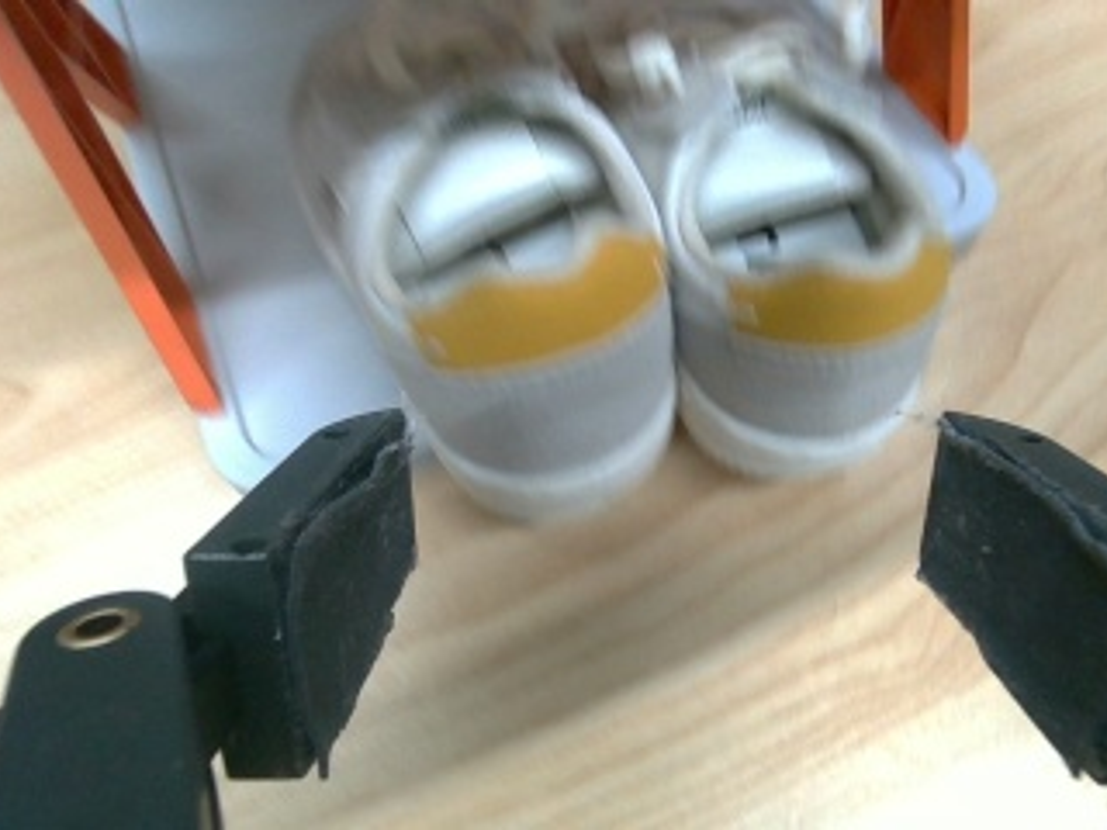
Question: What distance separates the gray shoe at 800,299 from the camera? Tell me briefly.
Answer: Roughly 14.5 centimetres.

